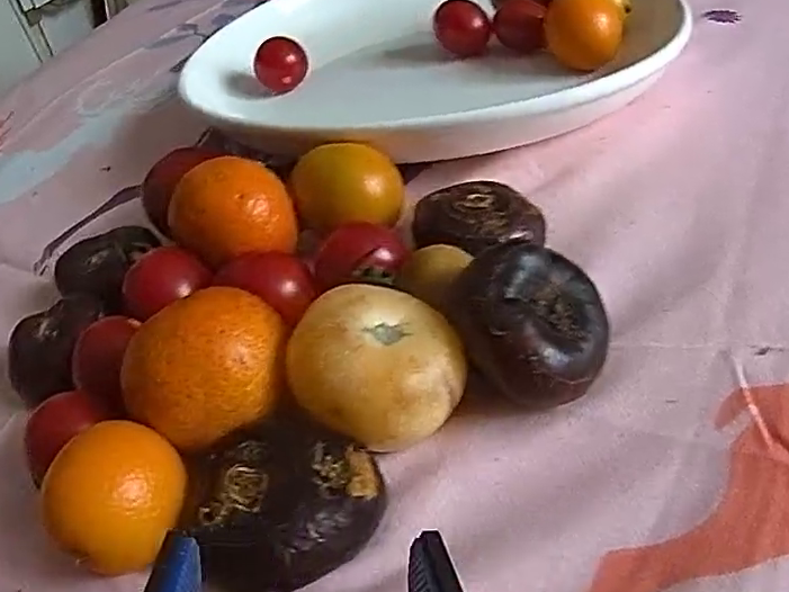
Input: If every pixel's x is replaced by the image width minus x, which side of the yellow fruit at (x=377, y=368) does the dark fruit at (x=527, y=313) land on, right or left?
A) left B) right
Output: A
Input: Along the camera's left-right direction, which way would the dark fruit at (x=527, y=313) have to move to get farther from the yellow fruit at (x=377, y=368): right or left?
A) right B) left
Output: A
